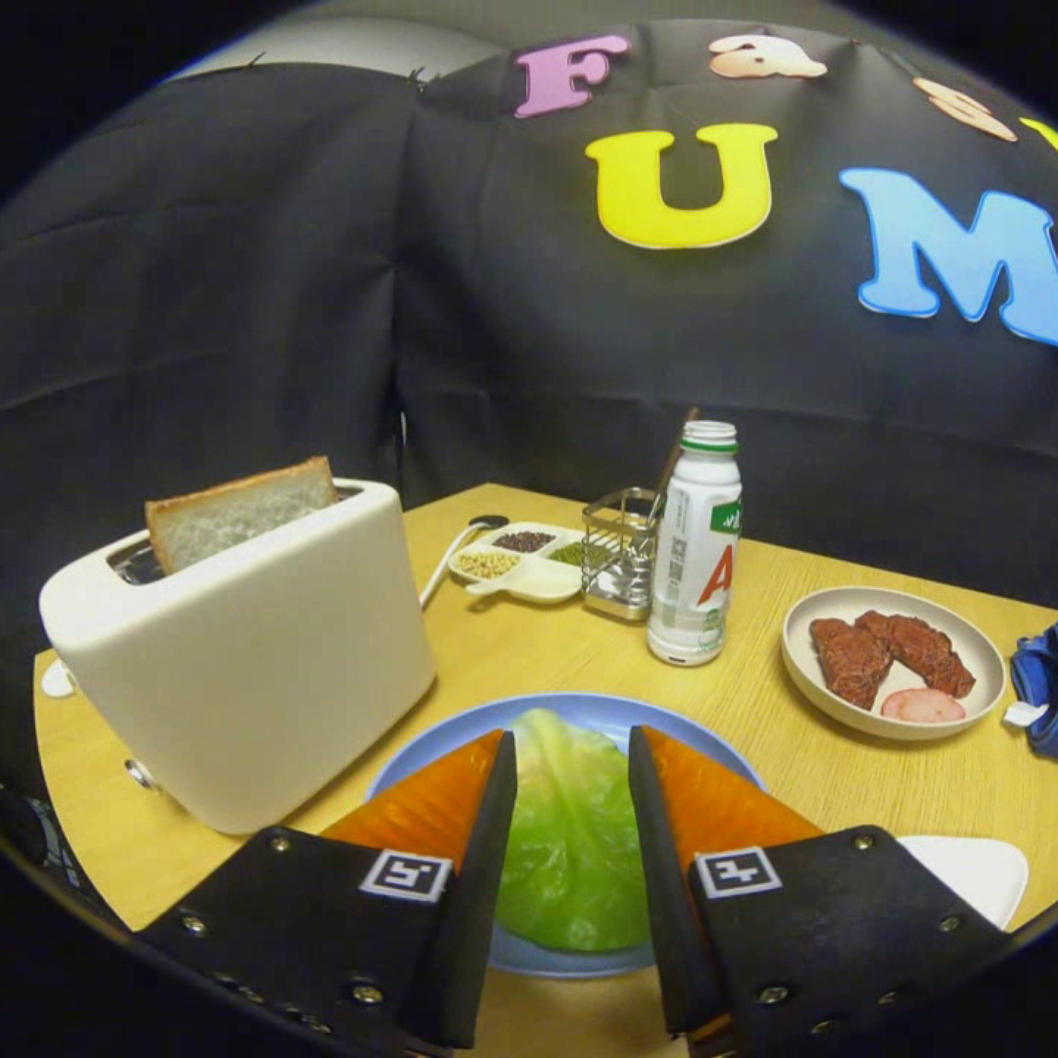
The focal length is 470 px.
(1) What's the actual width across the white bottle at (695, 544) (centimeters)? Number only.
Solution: 5.8
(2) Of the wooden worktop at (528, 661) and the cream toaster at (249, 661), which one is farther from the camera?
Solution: wooden worktop
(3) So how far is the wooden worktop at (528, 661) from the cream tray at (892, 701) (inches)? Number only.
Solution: 11.4
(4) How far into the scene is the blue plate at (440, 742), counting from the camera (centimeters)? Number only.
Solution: 24.3
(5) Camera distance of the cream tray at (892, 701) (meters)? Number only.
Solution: 0.270
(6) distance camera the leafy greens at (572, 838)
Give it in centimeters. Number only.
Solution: 16.9
